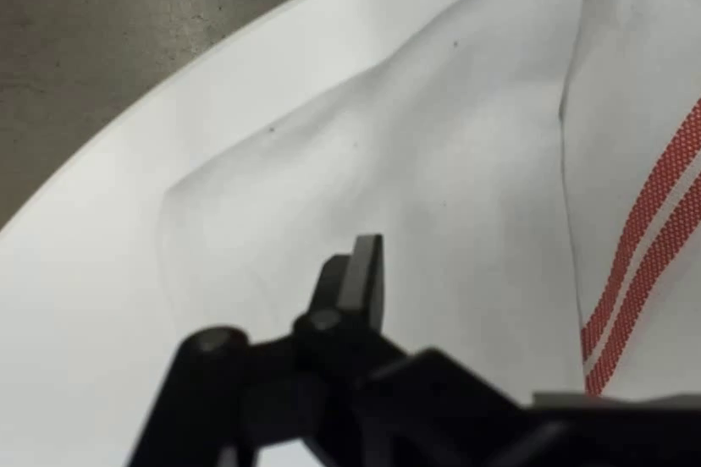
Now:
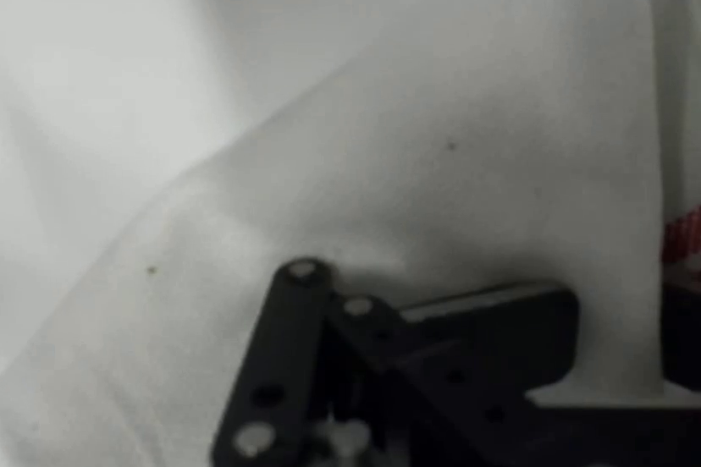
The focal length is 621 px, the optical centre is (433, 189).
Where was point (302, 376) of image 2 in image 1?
on the gripper
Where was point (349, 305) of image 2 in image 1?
on the gripper
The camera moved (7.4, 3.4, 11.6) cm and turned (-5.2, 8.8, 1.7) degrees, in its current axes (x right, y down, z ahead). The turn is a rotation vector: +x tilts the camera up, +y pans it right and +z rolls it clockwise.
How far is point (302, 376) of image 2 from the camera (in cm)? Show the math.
Same point in image 1: it moves with the camera, so can't triangulate
Depth by eye ≈ 10.1 cm
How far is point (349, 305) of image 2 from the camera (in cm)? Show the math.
Same point in image 1: it moves with the camera, so can't triangulate
Depth by eye ≈ 12.1 cm
